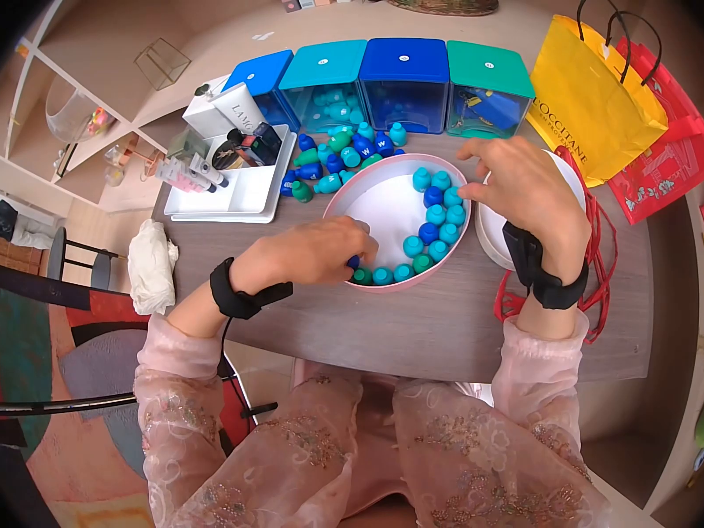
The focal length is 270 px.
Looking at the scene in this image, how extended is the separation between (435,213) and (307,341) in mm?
243

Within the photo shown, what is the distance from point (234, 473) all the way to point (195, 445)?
0.048 m

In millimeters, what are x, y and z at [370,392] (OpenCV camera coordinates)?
(32, 229, 445)

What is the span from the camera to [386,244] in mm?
367

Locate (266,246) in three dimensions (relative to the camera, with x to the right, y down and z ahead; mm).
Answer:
(-75, -15, 229)

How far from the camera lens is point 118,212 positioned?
4.451ft

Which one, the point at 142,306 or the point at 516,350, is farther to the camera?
the point at 142,306

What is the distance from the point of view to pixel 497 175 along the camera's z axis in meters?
0.177

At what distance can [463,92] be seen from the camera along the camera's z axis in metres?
0.340

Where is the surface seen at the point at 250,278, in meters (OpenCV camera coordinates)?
(-0.090, 0.012, 0.228)

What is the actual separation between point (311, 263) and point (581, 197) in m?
0.395

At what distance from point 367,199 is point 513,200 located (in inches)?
9.62

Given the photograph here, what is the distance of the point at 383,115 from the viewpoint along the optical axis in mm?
402

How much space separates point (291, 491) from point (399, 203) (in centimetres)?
36.5

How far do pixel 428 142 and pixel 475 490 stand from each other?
18.16 inches

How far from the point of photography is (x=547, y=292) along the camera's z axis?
0.166 metres

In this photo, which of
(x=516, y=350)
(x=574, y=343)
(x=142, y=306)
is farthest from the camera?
(x=142, y=306)

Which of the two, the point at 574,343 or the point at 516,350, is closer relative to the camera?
the point at 574,343

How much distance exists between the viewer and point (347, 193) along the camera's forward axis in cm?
35.9

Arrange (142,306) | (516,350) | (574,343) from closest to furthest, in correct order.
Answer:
(574,343)
(516,350)
(142,306)

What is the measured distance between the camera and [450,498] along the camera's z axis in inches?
6.22

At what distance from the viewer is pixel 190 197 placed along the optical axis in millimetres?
467
